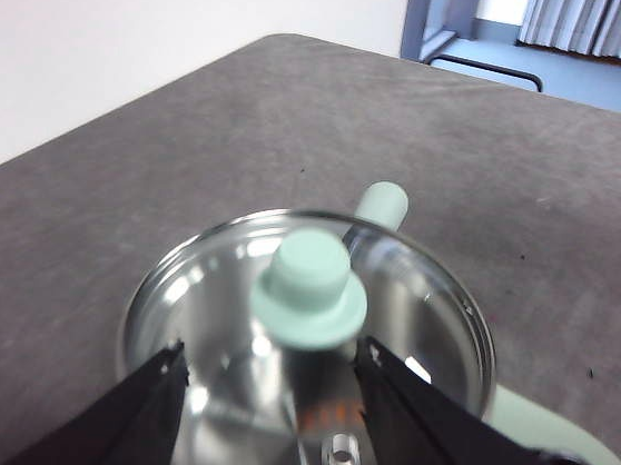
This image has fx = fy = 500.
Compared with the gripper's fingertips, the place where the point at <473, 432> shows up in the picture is lower.
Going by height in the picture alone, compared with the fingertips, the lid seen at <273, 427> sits lower.
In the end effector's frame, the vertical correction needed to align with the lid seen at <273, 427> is 88 millimetres down.
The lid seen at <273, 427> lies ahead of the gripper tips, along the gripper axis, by 75 millimetres.
